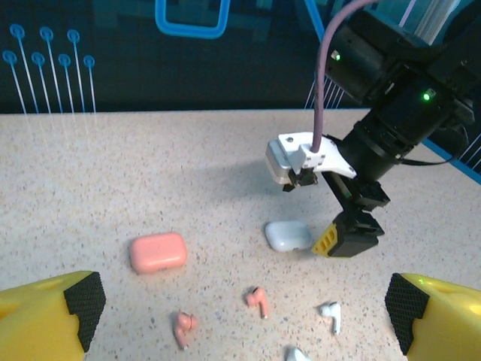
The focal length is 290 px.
- How long is the shut salmon case at 158,252 in reality? Use centimetres. Roughly is fine.
- 6 centimetres
- How far is the white earbuds at 335,310 from where the picture was taken? Use centimetres. Roughly is fine.
- 32 centimetres
- From the camera, how far is the shut salmon case at 158,252? Use centimetres. Roughly is fine.
- 32 centimetres
